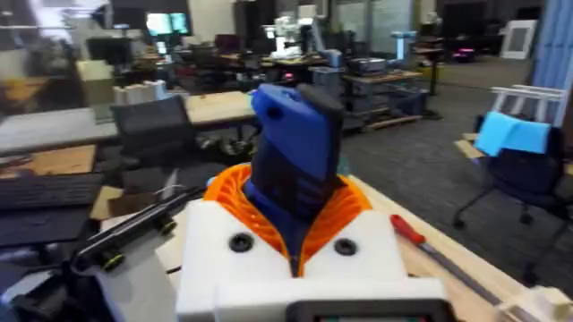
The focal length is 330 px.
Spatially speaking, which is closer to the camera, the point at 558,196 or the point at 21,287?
the point at 21,287

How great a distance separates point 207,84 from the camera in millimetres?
5544

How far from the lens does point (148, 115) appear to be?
2.24 metres

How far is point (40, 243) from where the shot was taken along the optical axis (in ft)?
2.76

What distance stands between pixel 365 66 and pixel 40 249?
4.40 metres

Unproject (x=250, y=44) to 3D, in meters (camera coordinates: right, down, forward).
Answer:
(-0.721, -2.010, 5.861)

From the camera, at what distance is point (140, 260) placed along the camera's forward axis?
1.066 feet

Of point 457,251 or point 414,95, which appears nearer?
point 457,251

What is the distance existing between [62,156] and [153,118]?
636 mm

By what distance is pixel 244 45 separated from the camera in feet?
19.39

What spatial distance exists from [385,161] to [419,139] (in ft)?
2.97

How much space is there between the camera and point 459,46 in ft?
22.82

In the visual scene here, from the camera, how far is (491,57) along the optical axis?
6.99 metres

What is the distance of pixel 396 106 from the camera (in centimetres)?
512.0

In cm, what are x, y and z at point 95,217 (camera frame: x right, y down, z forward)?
(-64.7, 20.5, 108.4)

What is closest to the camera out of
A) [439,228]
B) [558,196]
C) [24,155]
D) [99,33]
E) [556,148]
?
[556,148]

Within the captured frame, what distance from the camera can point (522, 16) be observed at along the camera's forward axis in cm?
619.0

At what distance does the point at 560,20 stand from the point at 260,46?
4089mm

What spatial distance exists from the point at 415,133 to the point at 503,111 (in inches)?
42.16

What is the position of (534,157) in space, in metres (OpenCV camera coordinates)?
(1.290, 0.009, 1.724)

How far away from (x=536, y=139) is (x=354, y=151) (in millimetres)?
2316

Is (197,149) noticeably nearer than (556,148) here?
No

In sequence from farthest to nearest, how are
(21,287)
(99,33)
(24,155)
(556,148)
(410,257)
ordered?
(99,33)
(24,155)
(556,148)
(410,257)
(21,287)
